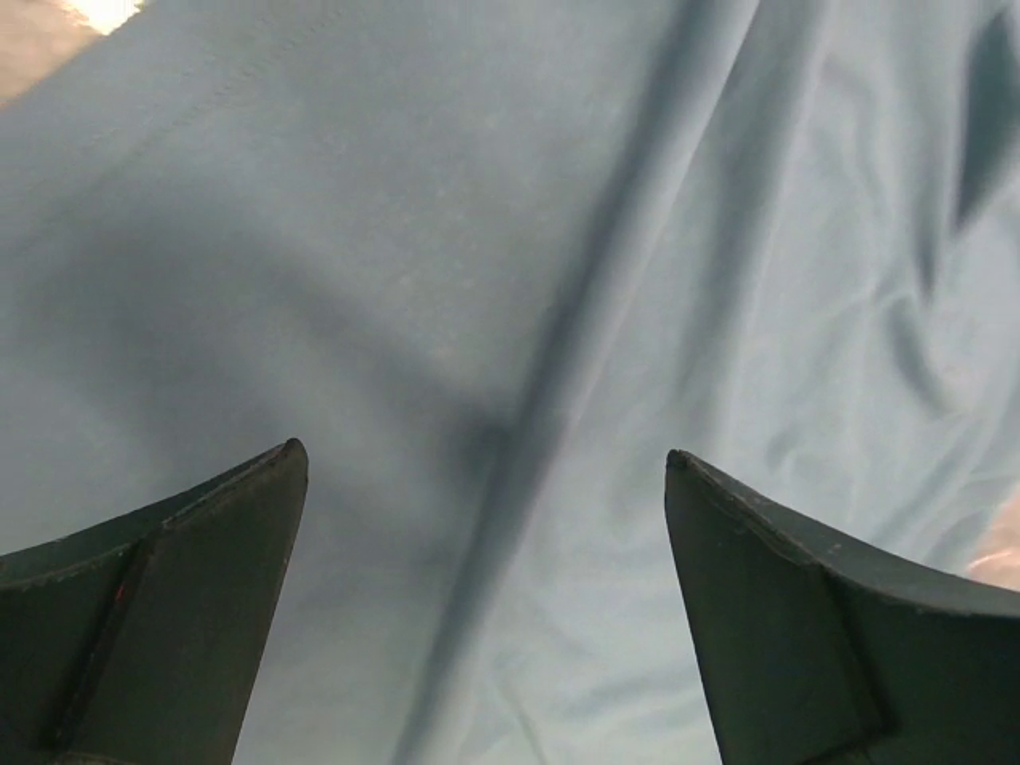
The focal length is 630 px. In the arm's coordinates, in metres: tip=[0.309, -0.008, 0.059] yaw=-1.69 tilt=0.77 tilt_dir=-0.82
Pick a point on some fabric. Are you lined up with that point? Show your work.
Fabric: pixel (504, 254)
Where the gripper would land if it went straight down: (401, 398)
Gap right in the picture ~ 0.035 m
Gap up in the picture ~ 0.041 m
Picture right, in the arm's axes = (cos(yaw), sin(yaw)) = (cos(-1.69), sin(-1.69)) = (-0.119, -0.993)
Picture up, in the arm's axes = (-sin(yaw), cos(yaw)) = (0.993, -0.119)
Move = gap right * picture right + gap up * picture up = 0.035 * (-0.119, -0.993) + 0.041 * (0.993, -0.119) = (0.037, -0.040) m
Target = tip + move = (0.309, -0.008) + (0.037, -0.040) = (0.346, -0.048) m
Distance to move = sqrt(0.037**2 + (-0.040)**2) = 0.054 m
Lined up (within 0.02 m)? 0.054 >= 0.02, so no
